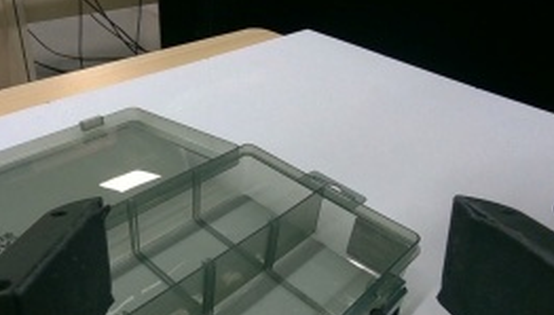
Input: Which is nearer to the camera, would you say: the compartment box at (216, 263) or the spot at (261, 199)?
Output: the compartment box at (216, 263)
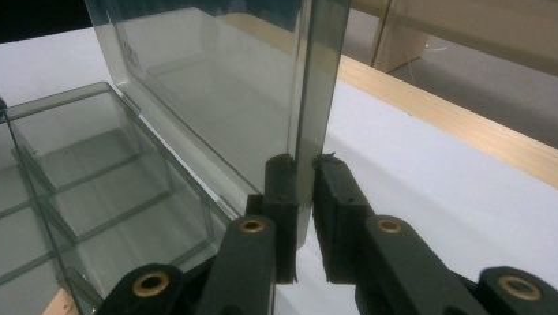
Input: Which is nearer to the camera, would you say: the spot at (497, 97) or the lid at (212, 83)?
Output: the lid at (212, 83)
